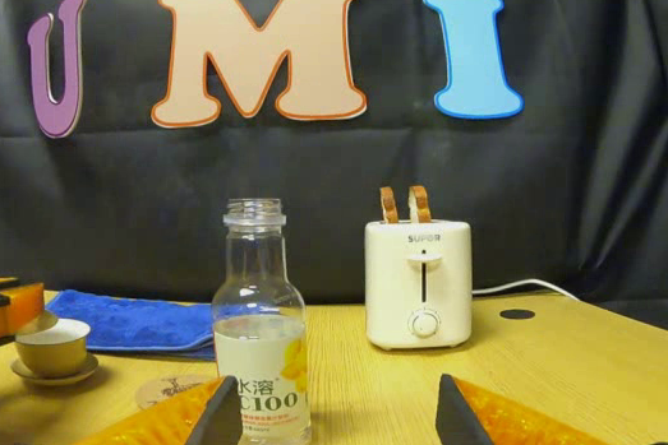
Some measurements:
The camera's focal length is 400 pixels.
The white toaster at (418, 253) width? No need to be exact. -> 13 cm.
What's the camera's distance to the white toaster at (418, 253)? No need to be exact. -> 48 cm.
